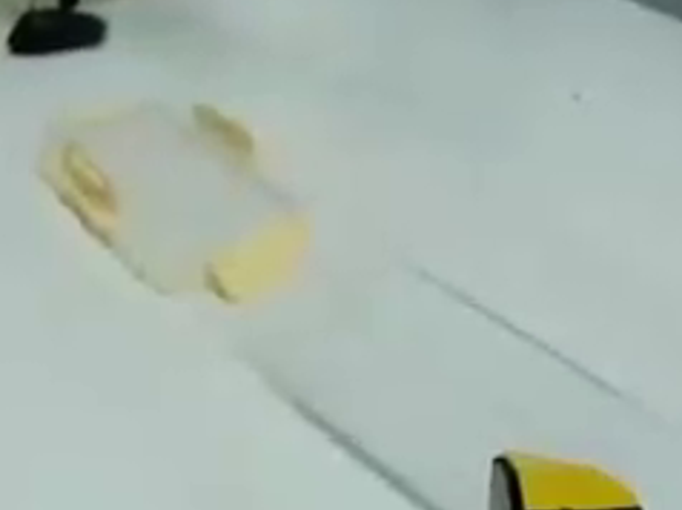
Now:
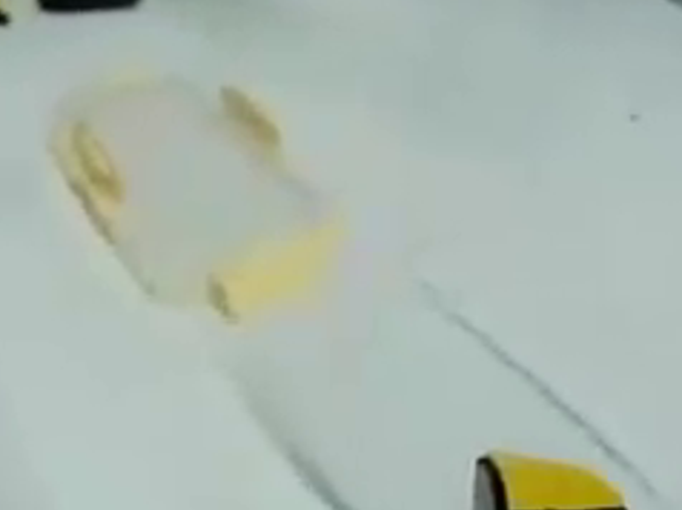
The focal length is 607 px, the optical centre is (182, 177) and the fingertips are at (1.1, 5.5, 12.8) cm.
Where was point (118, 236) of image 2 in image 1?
[115, 240]
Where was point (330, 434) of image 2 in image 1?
[339, 393]
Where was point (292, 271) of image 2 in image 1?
[281, 259]
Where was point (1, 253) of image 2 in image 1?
[7, 265]
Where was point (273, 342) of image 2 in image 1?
[272, 319]
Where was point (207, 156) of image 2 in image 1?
[187, 166]
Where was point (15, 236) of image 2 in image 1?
[11, 250]
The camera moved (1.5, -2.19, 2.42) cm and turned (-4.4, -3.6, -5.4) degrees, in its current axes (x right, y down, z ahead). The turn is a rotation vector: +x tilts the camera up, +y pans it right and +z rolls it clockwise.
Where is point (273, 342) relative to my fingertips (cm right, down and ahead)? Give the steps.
Same point in image 1: (272, 319)
Lens distortion: small
Without the rotation = (272, 319) rotated by (4.4, 3.6, 5.4) degrees = (298, 281)
Disparity in y = 281 - 342 = -61 px
Pixels from centre = 281 - 177 = 104 px
Depth = (focal length × move down - pixels from centre × move ahead) / disparity = (607 × (-2.19) - 104 × 2.42) / (-61) = (-1329.33 - 251.68) / (-61) = -1581.01 / (-61) = 25.9 cm
Right of the camera ≈ 4.0 cm
Down from the camera ≈ 7.3 cm
Offset = (right, down, depth) - fingertips = (4.0, 7.3, 25.9) - (1.1, 5.5, 12.8) = (2.9, 1.8, 13.1) cm
Between the fingers? no
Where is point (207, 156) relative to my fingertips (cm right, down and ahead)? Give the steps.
Same point in image 1: (187, 166)
Lens distortion: small
Without the rotation = (187, 166) rotated by (4.4, 3.6, 5.4) degrees = (229, 122)
Disparity in y = 122 - 156 = -34 px
Pixels from centre = 122 - 177 = -55 px
Depth = (focal length × move down - pixels from centre × move ahead) / disparity = (607 × (-2.19) - (-55) × 2.42) / (-34) = (-1329.33 - (-133.1)) / (-34) = -1196.23 / (-34) = 35.2 cm
Right of the camera = (x - centre x) × depth / focal length = (207 - 182) × 35.2 / 607 = 1.4 cm
Down from the camera = (y - centre y) × depth / focal length = (156 - 177) × 35.2 / 607 = -1.2 cm
Offset = (right, down, depth) - fingertips = (1.4, -1.2, 35.2) - (1.1, 5.5, 12.8) = (0.3, -6.7, 22.4) cm
Between the fingers? no
